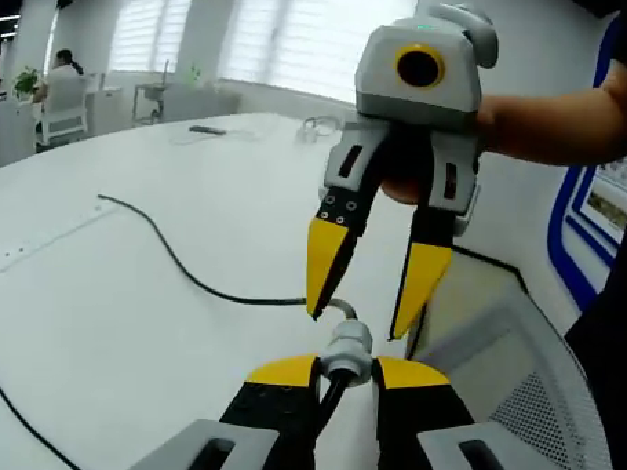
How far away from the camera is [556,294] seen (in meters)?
1.506

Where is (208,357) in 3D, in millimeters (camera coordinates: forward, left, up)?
(288, 118, -135)

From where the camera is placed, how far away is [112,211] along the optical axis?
486 mm

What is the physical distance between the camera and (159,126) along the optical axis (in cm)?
115.2

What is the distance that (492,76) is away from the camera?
1.740m

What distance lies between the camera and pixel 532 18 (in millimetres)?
1357

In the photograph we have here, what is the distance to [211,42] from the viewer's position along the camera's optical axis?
2557mm

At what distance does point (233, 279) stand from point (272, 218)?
0.712 feet

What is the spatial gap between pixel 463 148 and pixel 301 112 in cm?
257.2

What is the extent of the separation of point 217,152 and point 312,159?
1.174 ft

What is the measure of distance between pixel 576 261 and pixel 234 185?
6.617 feet

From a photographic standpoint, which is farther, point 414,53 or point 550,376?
point 550,376

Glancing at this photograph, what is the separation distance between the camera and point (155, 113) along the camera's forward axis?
2756mm

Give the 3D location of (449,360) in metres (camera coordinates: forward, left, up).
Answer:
(0.279, -0.149, -0.143)

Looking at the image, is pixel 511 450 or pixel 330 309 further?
pixel 330 309

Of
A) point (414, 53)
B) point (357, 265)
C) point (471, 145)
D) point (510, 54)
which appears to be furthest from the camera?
point (510, 54)

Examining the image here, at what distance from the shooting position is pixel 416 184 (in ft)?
0.622
